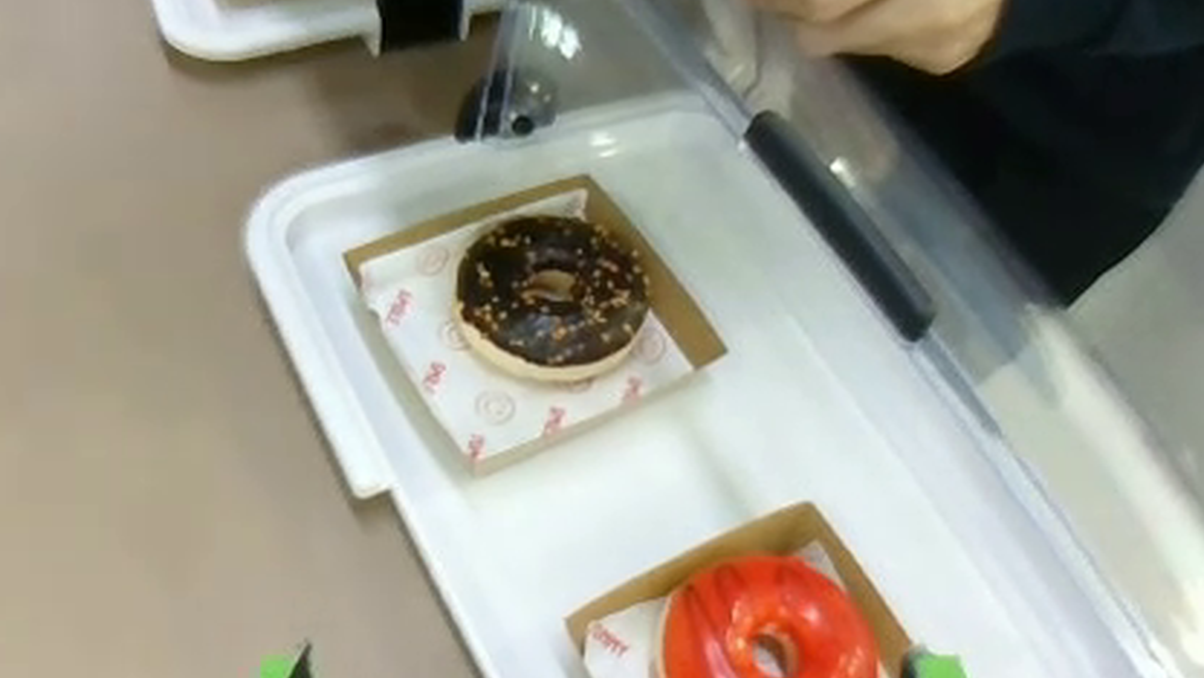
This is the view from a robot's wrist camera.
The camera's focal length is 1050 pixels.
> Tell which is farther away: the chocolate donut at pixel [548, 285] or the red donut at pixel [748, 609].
the chocolate donut
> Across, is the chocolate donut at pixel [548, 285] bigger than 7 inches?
no
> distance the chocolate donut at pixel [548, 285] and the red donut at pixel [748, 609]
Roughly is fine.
approximately 7 inches
